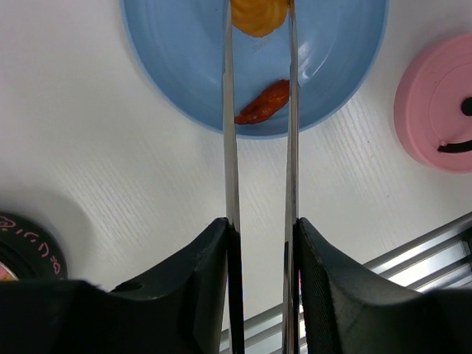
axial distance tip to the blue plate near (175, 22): 175 millimeters
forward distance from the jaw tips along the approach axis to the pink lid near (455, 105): 156 millimeters
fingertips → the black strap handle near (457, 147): 221 millimeters
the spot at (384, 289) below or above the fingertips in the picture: below
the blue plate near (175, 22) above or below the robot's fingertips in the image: above
